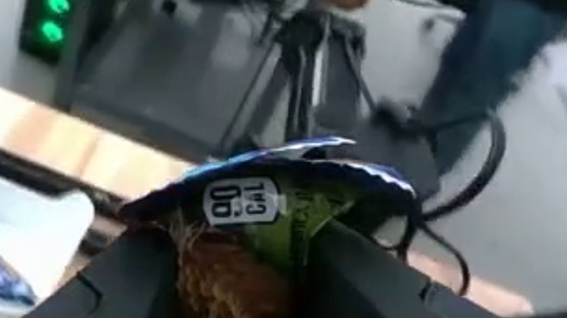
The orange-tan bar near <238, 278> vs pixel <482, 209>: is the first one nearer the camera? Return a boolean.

True

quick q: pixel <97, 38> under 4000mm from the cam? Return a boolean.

True

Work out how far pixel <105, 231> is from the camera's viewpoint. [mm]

612mm.

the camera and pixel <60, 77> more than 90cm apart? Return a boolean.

True

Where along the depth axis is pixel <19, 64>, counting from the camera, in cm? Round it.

The depth is 202cm.

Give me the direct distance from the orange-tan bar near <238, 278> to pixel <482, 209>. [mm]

2540mm

